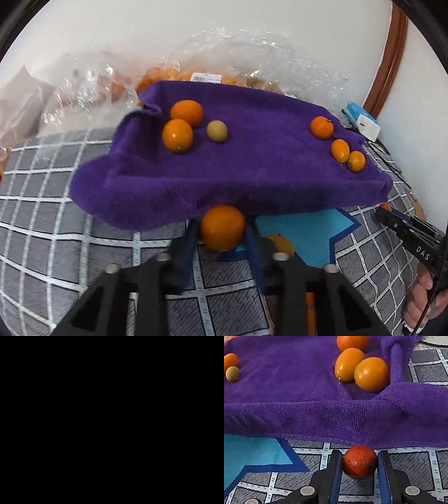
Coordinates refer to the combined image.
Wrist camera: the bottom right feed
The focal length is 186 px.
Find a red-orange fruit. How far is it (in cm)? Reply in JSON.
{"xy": [359, 461], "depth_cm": 10.7}
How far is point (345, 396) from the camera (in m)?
0.179
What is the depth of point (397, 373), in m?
0.153
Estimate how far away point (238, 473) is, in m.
0.139
